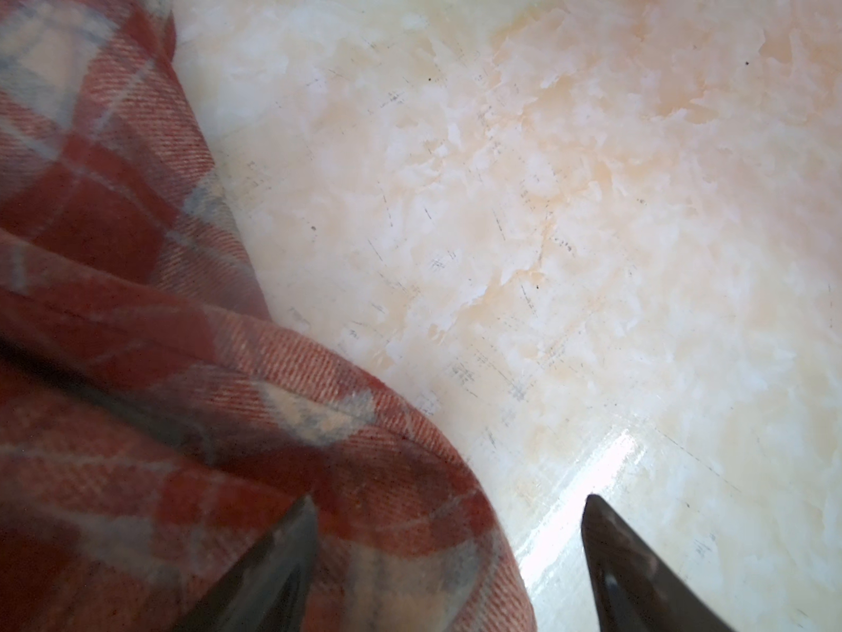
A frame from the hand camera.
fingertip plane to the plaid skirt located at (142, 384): 23 millimetres
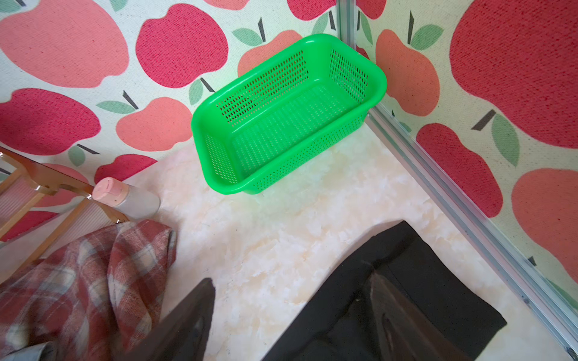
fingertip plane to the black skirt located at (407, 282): 122 millimetres
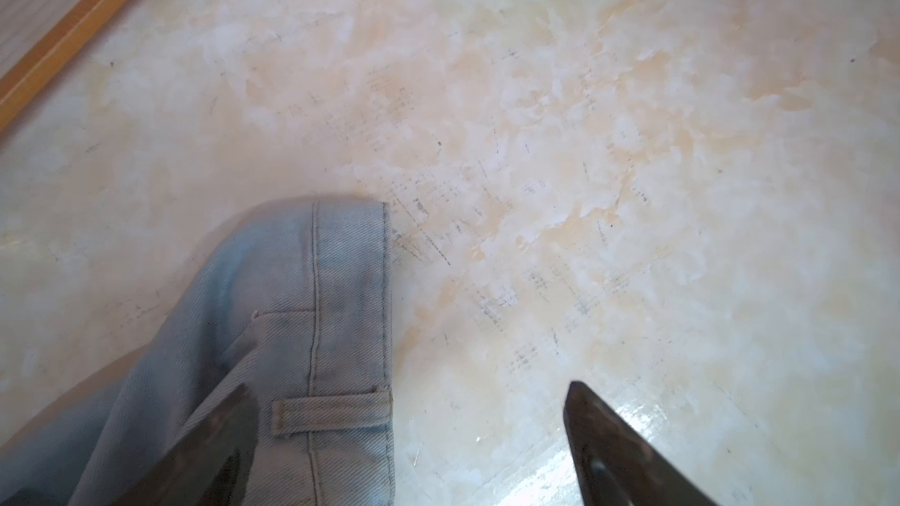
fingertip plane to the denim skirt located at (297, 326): 62 millimetres
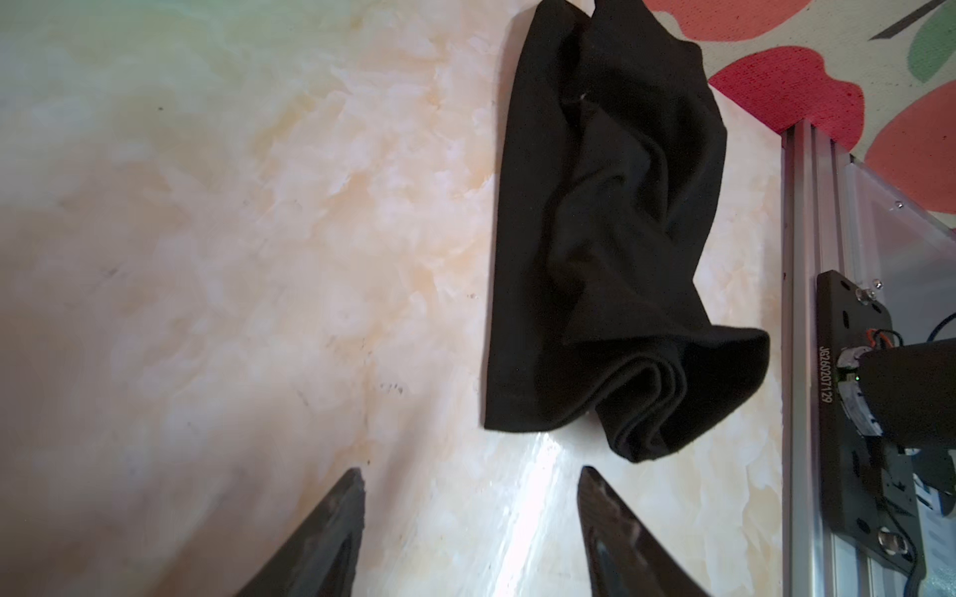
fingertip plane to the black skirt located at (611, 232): 135 millimetres
